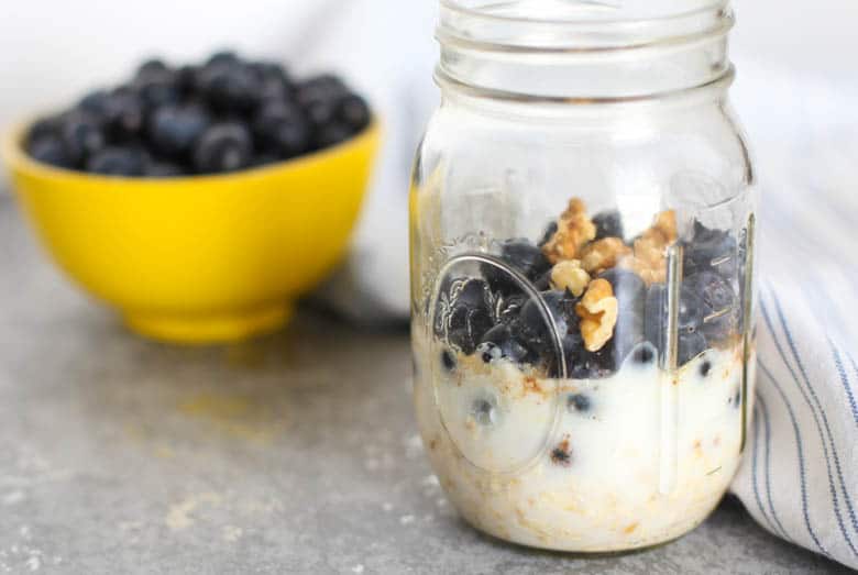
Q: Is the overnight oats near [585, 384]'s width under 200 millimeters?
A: yes
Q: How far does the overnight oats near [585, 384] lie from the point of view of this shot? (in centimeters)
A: about 44.2 centimeters
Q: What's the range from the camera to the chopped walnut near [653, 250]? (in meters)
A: about 0.441 meters
